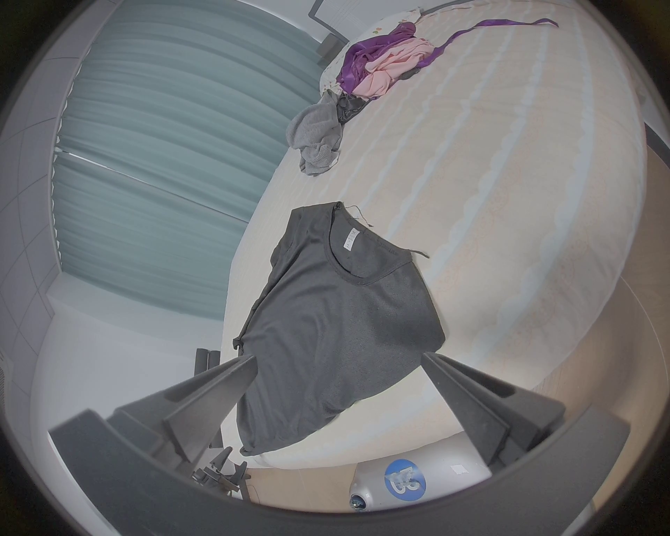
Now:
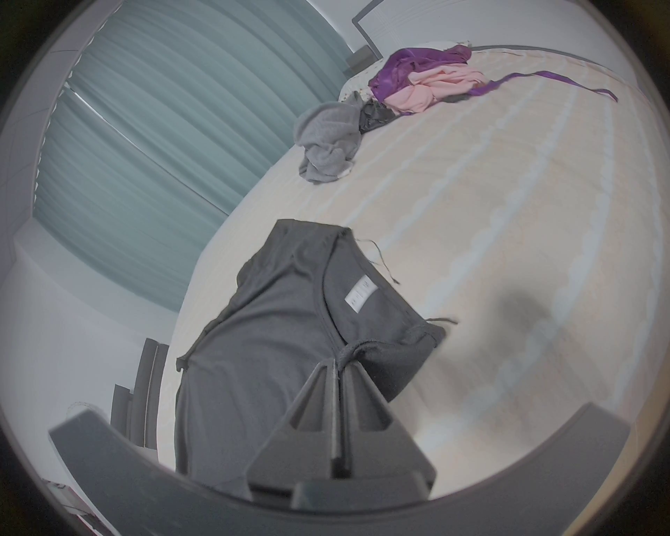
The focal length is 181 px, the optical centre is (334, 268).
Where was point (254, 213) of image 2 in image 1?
[272, 211]
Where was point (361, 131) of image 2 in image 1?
[341, 123]
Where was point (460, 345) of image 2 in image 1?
[409, 248]
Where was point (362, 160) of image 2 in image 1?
[344, 148]
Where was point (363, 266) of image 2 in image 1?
[351, 222]
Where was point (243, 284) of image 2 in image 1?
[276, 264]
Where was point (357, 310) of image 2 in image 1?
[350, 249]
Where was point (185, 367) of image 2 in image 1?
[240, 344]
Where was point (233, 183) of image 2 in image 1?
[243, 192]
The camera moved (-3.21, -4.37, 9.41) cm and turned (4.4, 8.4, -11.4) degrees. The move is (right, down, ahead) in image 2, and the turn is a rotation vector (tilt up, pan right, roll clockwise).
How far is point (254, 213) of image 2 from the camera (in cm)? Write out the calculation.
Match in image 1: (272, 211)
Lens distortion: small
Without the rotation = (272, 211) rotated by (-4.4, -8.4, 11.4) degrees = (255, 209)
Parallax in y = 209 - 213 = -4 px, too small to triangulate
Depth by eye: about 61.3 cm
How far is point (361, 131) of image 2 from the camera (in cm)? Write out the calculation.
Match in image 1: (341, 123)
Lens distortion: too large to triangulate
Depth by eye: about 37.5 cm
